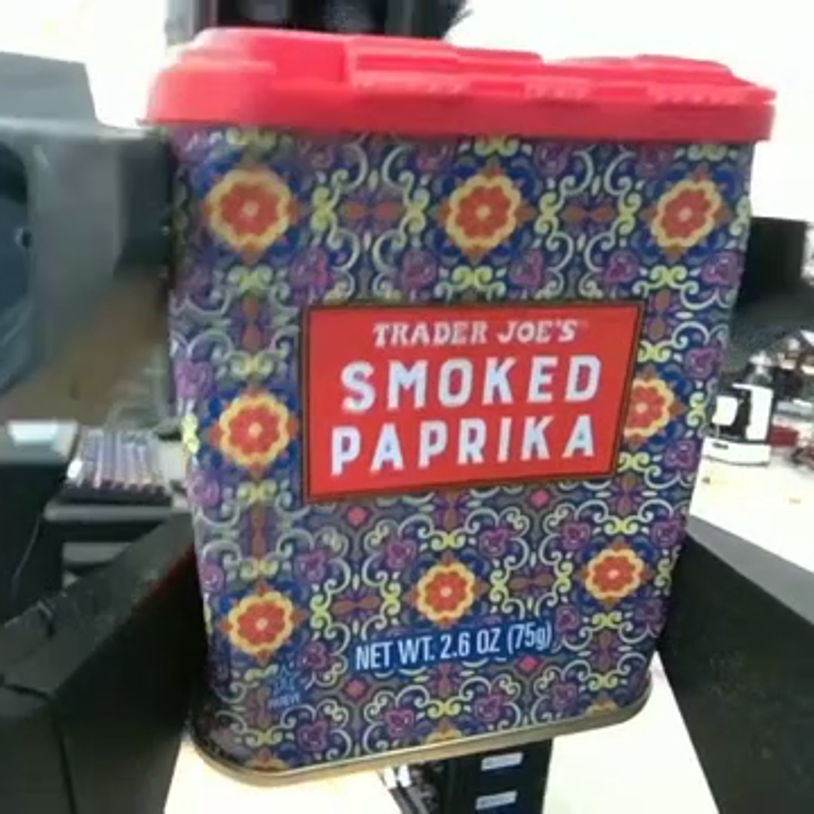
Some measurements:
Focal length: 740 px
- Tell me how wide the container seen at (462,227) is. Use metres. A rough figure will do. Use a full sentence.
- The real-world width of the container seen at (462,227) is close to 0.06 m.
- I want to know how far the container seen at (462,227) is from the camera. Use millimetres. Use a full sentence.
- From the viewpoint of this photo, the container seen at (462,227) is 69 mm away.
